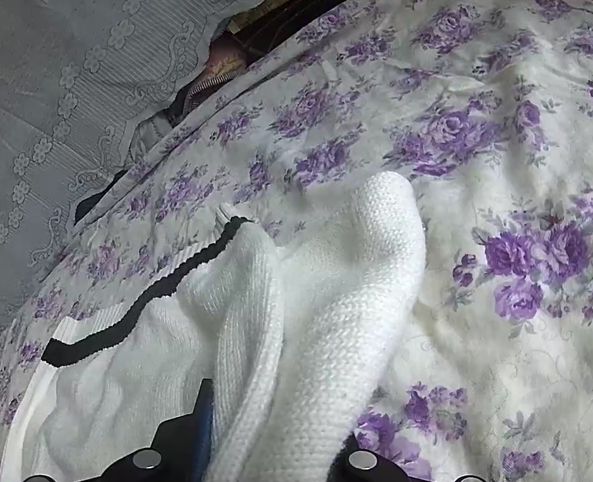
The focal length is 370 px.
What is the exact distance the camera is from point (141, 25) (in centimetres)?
46.4

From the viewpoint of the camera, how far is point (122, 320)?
254mm

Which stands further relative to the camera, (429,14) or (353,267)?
(429,14)

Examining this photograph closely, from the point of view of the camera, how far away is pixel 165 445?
78mm

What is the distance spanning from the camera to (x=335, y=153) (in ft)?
0.776

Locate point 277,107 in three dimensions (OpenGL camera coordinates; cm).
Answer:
(-1.6, 13.3, -34.8)

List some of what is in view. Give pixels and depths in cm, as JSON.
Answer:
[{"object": "sweater", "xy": [313, 339], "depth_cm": 10.4}, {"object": "bedspread", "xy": [552, 190], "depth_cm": 12.1}]

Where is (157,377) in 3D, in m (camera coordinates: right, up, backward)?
(-0.069, -0.068, -0.167)

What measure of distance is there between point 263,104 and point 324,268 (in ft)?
0.902

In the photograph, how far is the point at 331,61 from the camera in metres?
0.338

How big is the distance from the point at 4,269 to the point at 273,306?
2.855 ft

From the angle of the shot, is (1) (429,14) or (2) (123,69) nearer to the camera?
(1) (429,14)

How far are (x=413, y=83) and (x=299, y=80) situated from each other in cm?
14.2

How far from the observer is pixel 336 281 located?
0.129m

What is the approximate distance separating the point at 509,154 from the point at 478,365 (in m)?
0.102

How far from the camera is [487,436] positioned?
80 mm

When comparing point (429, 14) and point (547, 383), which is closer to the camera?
point (547, 383)

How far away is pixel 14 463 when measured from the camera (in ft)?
0.679
